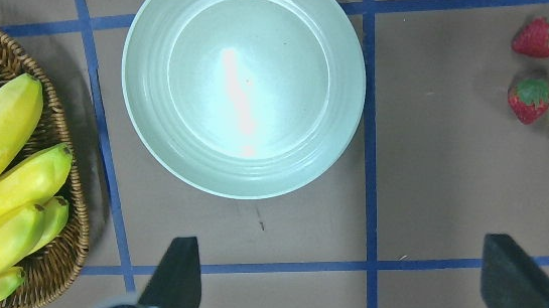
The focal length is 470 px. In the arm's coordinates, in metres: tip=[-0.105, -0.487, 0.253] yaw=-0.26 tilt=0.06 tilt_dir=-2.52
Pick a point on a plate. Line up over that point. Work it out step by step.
Plate: pixel (243, 70)
Going straight down, the gripper lands at: (337, 107)
Offset right in the picture ≈ -0.078 m
Offset up in the picture ≈ 0.031 m
Picture right, in the arm's axes = (cos(yaw), sin(yaw)) = (cos(-0.26), sin(-0.26)) = (0.966, -0.257)
Picture up, in the arm's axes = (-sin(yaw), cos(yaw)) = (0.257, 0.966)
Move = offset right · picture right + offset up · picture up = -0.078 · (0.966, -0.257) + 0.031 · (0.257, 0.966) = (-0.067, 0.050) m
Goal = tip + move = (-0.105, -0.487) + (-0.067, 0.050) = (-0.172, -0.437) m
Distance to move = √((-0.067)² + 0.050²) = 0.084 m
Lined up to begin with (within 0.02 m)? 0.084 ≥ 0.02, so no
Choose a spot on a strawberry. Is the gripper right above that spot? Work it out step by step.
Strawberry: pixel (541, 37)
Going straight down, the gripper lands at: (337, 107)
Offset right in the picture ≈ 0.156 m
Offset up in the picture ≈ 0.054 m
Picture right, in the arm's axes = (cos(yaw), sin(yaw)) = (cos(-0.26), sin(-0.26)) = (0.966, -0.257)
Picture up, in the arm's axes = (-sin(yaw), cos(yaw)) = (0.257, 0.966)
Move = offset right · picture right + offset up · picture up = 0.156 · (0.966, -0.257) + 0.054 · (0.257, 0.966) = (0.165, 0.012) m
Goal = tip + move = (-0.105, -0.487) + (0.165, 0.012) = (0.060, -0.475) m
Distance to move = √(0.165² + 0.012²) = 0.165 m
Lined up (within 0.02 m)? 0.165 ≥ 0.02, so no
